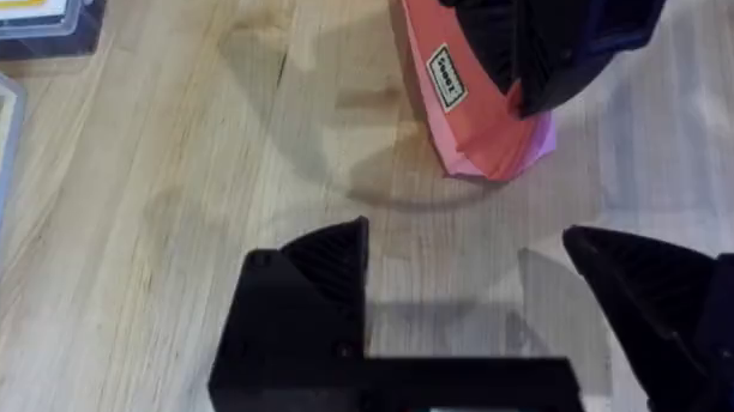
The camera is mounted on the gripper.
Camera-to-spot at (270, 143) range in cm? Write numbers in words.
Thirty-one centimetres
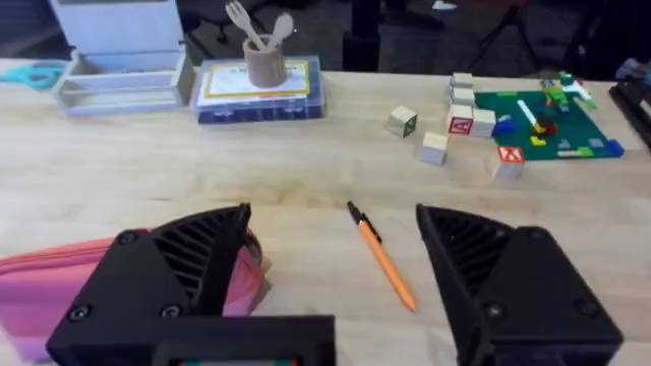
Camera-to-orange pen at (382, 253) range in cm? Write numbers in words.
Forty centimetres
